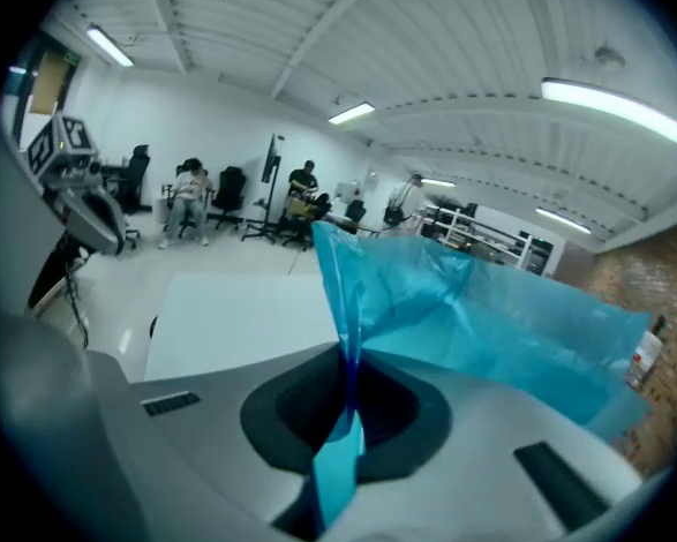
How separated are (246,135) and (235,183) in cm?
99.5

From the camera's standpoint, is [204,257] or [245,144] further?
[245,144]

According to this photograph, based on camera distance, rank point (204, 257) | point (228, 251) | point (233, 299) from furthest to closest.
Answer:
1. point (228, 251)
2. point (204, 257)
3. point (233, 299)

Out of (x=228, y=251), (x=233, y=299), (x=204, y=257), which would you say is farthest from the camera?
(x=228, y=251)

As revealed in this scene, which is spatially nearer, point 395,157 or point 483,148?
point 483,148

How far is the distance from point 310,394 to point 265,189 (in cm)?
392.2

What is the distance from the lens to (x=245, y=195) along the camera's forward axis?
3120 mm

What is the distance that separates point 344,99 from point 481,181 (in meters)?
3.738

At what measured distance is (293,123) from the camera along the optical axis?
9.409 feet

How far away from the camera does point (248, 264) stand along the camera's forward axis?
2.150m

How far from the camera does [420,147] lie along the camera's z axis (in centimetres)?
312.3

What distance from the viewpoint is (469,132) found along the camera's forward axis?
1787 mm

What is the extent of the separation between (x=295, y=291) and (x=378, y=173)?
182.65 inches

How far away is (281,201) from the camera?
349.5cm

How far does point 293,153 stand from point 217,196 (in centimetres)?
176.5

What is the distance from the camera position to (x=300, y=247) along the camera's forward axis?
3191 mm

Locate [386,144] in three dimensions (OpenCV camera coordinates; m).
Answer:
(1.238, -3.280, 3.757)

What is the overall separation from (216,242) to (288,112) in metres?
2.970

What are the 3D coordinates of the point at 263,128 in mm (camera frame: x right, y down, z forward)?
(-1530, -2787, 2677)

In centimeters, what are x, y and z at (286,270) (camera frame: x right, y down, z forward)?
(-70.8, -0.4, 233.0)

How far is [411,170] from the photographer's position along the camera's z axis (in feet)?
14.735

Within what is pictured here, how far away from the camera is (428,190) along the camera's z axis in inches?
181.14

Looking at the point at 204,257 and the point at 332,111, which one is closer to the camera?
the point at 204,257
